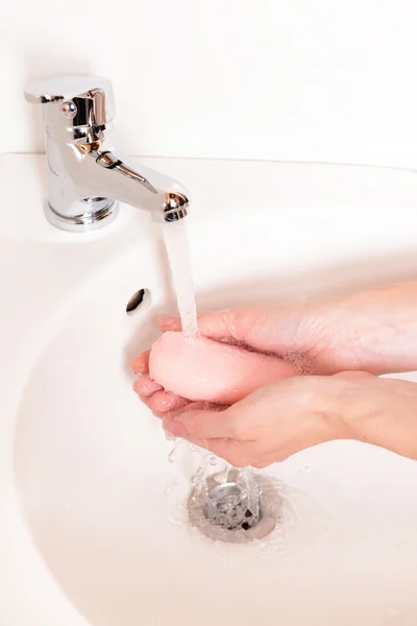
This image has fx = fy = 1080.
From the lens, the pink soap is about 71 centimetres away.
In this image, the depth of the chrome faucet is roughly 69 centimetres.
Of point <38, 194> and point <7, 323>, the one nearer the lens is point <7, 323>.
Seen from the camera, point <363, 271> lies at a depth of 78 centimetres.
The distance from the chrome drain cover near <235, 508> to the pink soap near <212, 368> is 11 centimetres.
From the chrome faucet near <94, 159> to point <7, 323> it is 12 centimetres.
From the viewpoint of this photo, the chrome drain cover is 75 centimetres away.
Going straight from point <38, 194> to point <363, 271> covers 24 centimetres.
